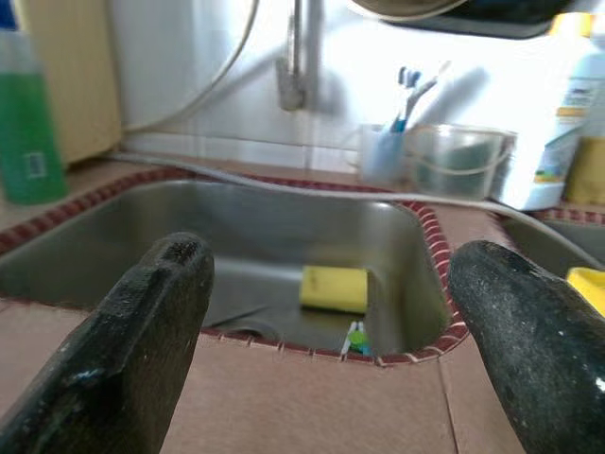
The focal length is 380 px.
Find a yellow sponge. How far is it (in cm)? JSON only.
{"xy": [337, 288], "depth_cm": 53.3}
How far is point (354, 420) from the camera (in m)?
0.191
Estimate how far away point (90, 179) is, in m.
0.504
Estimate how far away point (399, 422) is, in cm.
19.1
